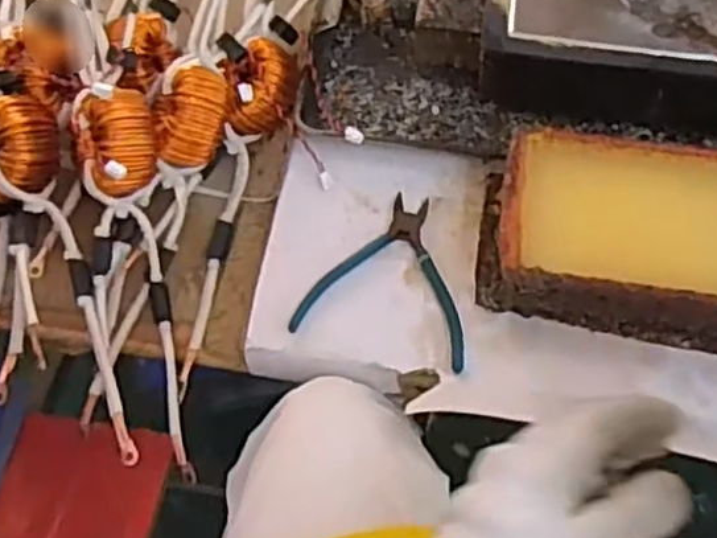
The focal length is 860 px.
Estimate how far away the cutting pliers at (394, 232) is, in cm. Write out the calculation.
Edges: (288, 330), (427, 201)
True size parallel to the image plane ≈ 14.4 cm
Size in the image = √((427 - 288)² + (330 - 201)²) = 190 px
Depth = focal length · true size / size in the image = 860 · 14.4 / 190 = 65.2 cm
